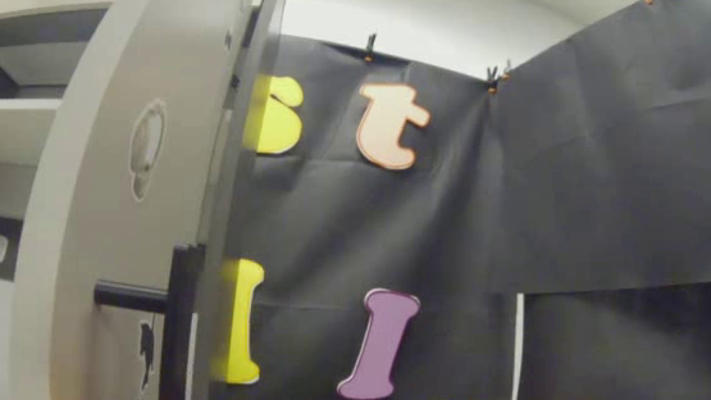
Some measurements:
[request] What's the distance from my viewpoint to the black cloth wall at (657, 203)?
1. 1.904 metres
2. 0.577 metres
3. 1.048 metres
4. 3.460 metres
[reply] 2
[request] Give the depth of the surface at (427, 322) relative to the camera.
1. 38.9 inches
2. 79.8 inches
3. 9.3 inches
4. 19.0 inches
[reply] 1
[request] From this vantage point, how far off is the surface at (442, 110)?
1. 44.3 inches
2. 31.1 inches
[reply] 1
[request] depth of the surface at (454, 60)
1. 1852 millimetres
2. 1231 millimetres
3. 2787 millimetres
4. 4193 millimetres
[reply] 2
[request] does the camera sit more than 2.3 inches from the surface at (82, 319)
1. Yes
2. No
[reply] 1
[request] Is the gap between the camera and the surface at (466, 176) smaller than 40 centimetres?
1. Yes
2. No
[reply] 2
